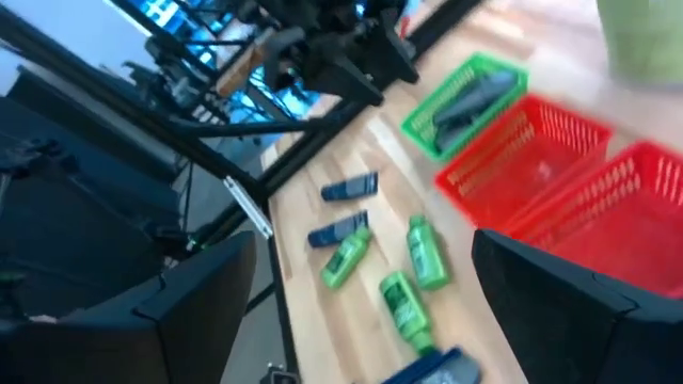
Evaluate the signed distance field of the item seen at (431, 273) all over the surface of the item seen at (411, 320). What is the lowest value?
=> 10 mm
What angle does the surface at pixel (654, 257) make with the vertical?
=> 89°
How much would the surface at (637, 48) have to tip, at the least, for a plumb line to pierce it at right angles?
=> 89°
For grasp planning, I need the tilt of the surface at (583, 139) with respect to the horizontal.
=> 81°
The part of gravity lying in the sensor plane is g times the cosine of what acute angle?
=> 38°
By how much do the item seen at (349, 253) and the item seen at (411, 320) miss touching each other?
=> 75 mm
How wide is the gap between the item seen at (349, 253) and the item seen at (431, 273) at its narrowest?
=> 78 mm
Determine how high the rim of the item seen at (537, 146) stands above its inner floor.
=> 55 mm
